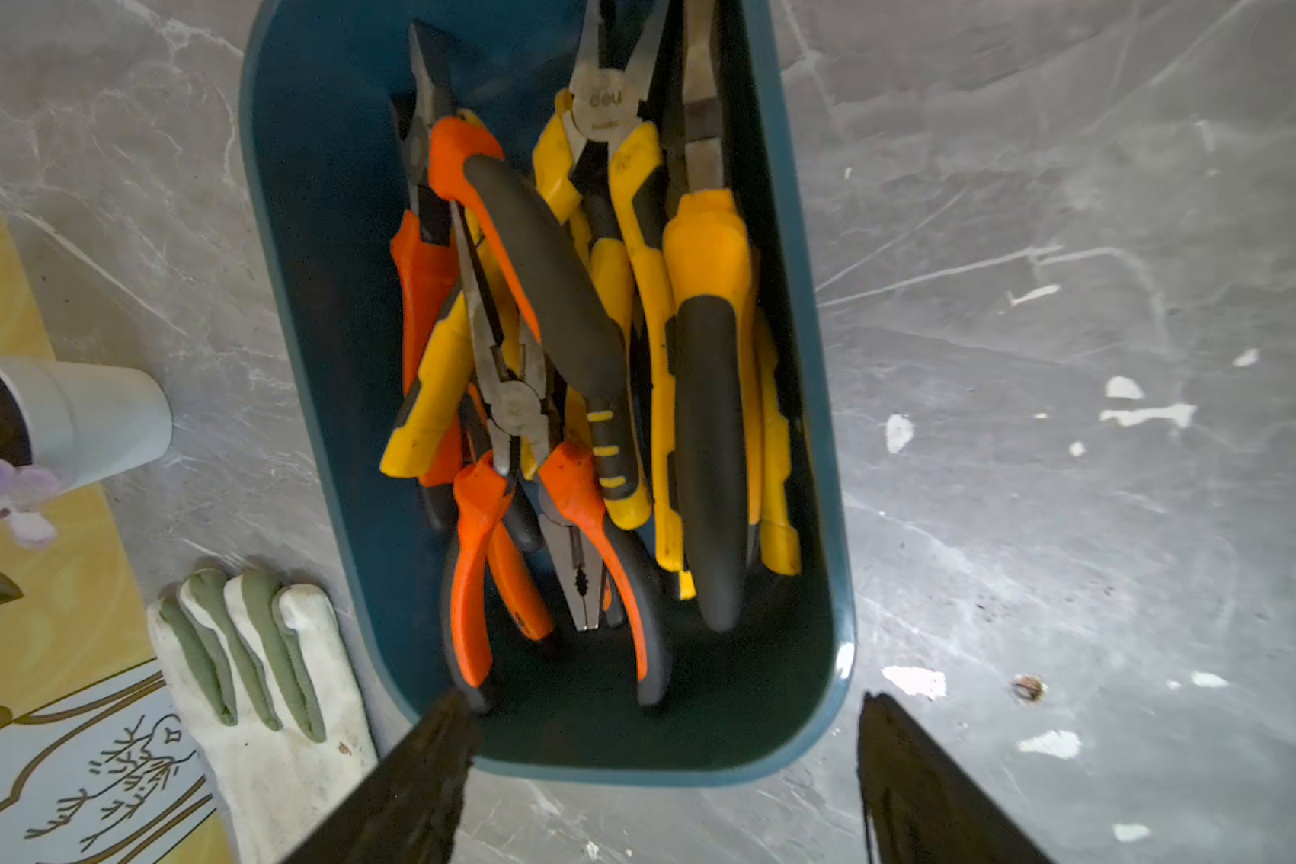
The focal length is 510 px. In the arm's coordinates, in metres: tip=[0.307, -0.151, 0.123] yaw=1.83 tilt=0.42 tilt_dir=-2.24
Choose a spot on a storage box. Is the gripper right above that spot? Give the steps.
Storage box: pixel (301, 227)
Going straight down, the gripper lands at: (700, 610)
Offset right in the image ~ -0.138 m
Offset up in the image ~ 0.103 m
Image right, in the arm's axes = (cos(yaw), sin(yaw)) = (cos(1.83), sin(1.83)) = (-0.256, 0.967)
Image up, in the arm's axes = (-sin(yaw), cos(yaw)) = (-0.967, -0.256)
Move = offset right * image right + offset up * image up = -0.138 * (-0.256, 0.967) + 0.103 * (-0.967, -0.256) = (-0.064, -0.160) m
New position = tip + move = (0.307, -0.151) + (-0.064, -0.160) = (0.243, -0.311) m
Distance to move = sqrt((-0.064)**2 + (-0.160)**2) = 0.172 m
Lined up (within 0.02 m)? 0.172 >= 0.02, so no
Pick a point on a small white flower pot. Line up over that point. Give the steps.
Small white flower pot: pixel (88, 417)
Going straight down, the gripper lands at: (700, 610)
Offset right in the image ~ -0.311 m
Offset up in the image ~ 0.036 m
Image right, in the arm's axes = (cos(yaw), sin(yaw)) = (cos(1.83), sin(1.83)) = (-0.256, 0.967)
Image up, in the arm's axes = (-sin(yaw), cos(yaw)) = (-0.967, -0.256)
Move = offset right * image right + offset up * image up = -0.311 * (-0.256, 0.967) + 0.036 * (-0.967, -0.256) = (0.045, -0.310) m
New position = tip + move = (0.307, -0.151) + (0.045, -0.310) = (0.352, -0.461) m
Distance to move = sqrt(0.045**2 + (-0.310)**2) = 0.313 m
Already lined up (within 0.02 m)? 0.313 >= 0.02, so no
